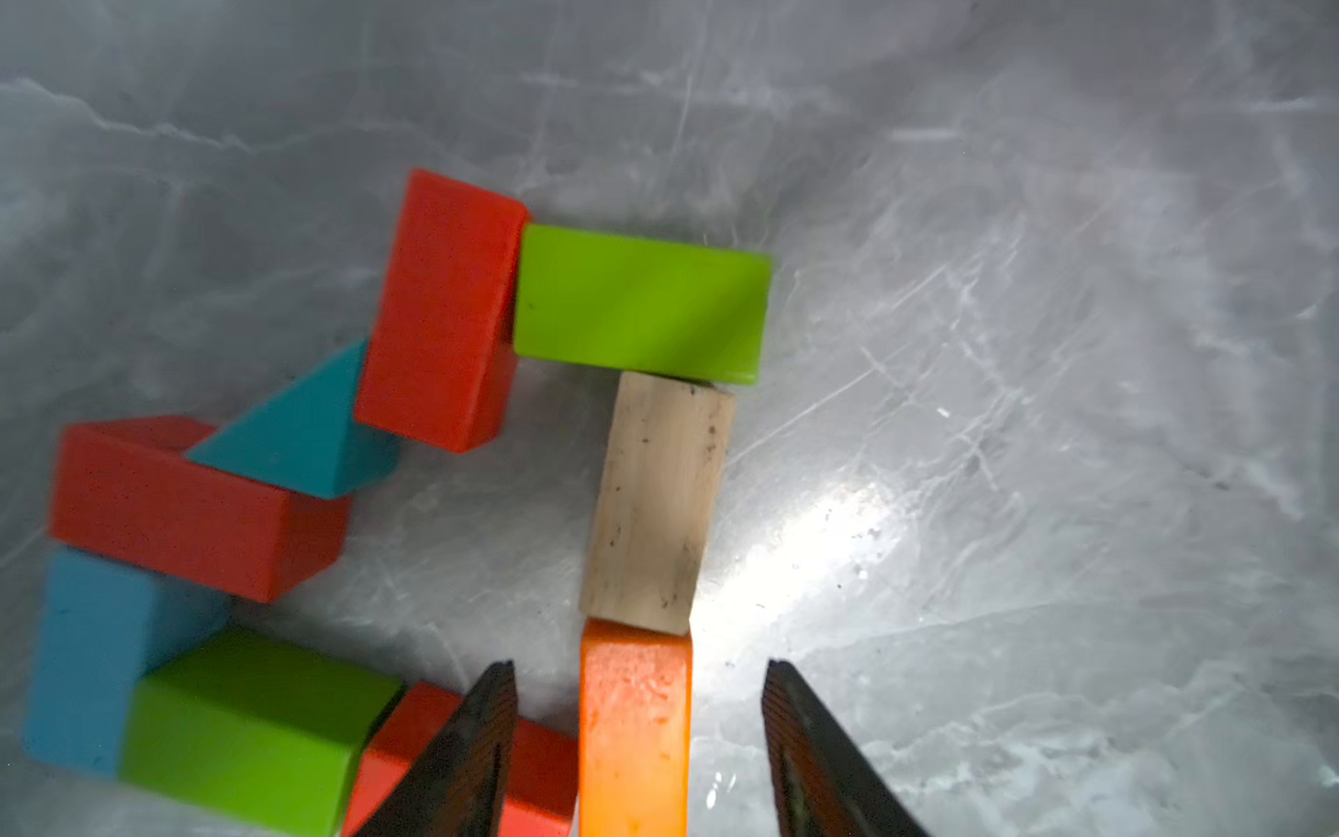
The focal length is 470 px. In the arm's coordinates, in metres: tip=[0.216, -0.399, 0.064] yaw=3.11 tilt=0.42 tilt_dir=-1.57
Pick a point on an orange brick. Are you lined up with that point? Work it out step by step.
Orange brick: pixel (634, 664)
Where the gripper would land: (657, 623)
Offset right in the picture ≈ -0.006 m
Offset up in the picture ≈ -0.010 m
Picture right, in the arm's axes = (cos(yaw), sin(yaw)) = (cos(3.11), sin(3.11)) = (-1.000, 0.032)
Picture up, in the arm's axes = (-sin(yaw), cos(yaw)) = (-0.032, -1.000)
Move = offset right × picture right + offset up × picture up = -0.006 × (-1.000, 0.032) + (-0.010) × (-0.032, -1.000) = (0.006, 0.010) m
Goal = tip + move = (0.216, -0.399) + (0.006, 0.010) = (0.222, -0.389) m
Distance to move = √(0.006² + 0.010²) = 0.012 m
Lined up (within 0.02 m)? 0.012 < 0.02, so yes
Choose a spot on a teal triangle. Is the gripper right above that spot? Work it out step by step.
Teal triangle: pixel (300, 446)
Where the gripper would land: (657, 623)
Offset right in the picture ≈ -0.089 m
Offset up in the picture ≈ 0.043 m
Picture right, in the arm's axes = (cos(yaw), sin(yaw)) = (cos(3.11), sin(3.11)) = (-1.000, 0.032)
Picture up, in the arm's axes = (-sin(yaw), cos(yaw)) = (-0.032, -1.000)
Move = offset right × picture right + offset up × picture up = -0.089 × (-1.000, 0.032) + 0.043 × (-0.032, -1.000) = (0.088, -0.046) m
Goal = tip + move = (0.216, -0.399) + (0.088, -0.046) = (0.304, -0.445) m
Distance to move = √(0.088² + (-0.046)²) = 0.099 m
Lined up (within 0.02 m)? 0.099 ≥ 0.02, so no
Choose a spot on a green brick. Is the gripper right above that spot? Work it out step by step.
Green brick: pixel (621, 303)
Where the gripper would land: (657, 623)
Offset right in the picture ≈ -0.008 m
Offset up in the picture ≈ 0.076 m
Picture right, in the arm's axes = (cos(yaw), sin(yaw)) = (cos(3.11), sin(3.11)) = (-1.000, 0.032)
Picture up, in the arm's axes = (-sin(yaw), cos(yaw)) = (-0.032, -1.000)
Move = offset right × picture right + offset up × picture up = -0.008 × (-1.000, 0.032) + 0.076 × (-0.032, -1.000) = (0.006, -0.076) m
Goal = tip + move = (0.216, -0.399) + (0.006, -0.076) = (0.222, -0.475) m
Distance to move = √(0.006² + (-0.076)²) = 0.076 m
Lined up (within 0.02 m)? 0.076 ≥ 0.02, so no
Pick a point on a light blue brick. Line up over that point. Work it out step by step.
Light blue brick: pixel (127, 617)
Where the gripper would land: (657, 623)
Offset right in the picture ≈ -0.138 m
Offset up in the picture ≈ 0.001 m
Picture right, in the arm's axes = (cos(yaw), sin(yaw)) = (cos(3.11), sin(3.11)) = (-1.000, 0.032)
Picture up, in the arm's axes = (-sin(yaw), cos(yaw)) = (-0.032, -1.000)
Move = offset right × picture right + offset up × picture up = -0.138 × (-1.000, 0.032) + 0.001 × (-0.032, -1.000) = (0.138, -0.005) m
Goal = tip + move = (0.216, -0.399) + (0.138, -0.005) = (0.354, -0.404) m
Distance to move = √(0.138² + (-0.005)²) = 0.138 m
Lined up to begin with (within 0.02 m)? 0.138 ≥ 0.02, so no
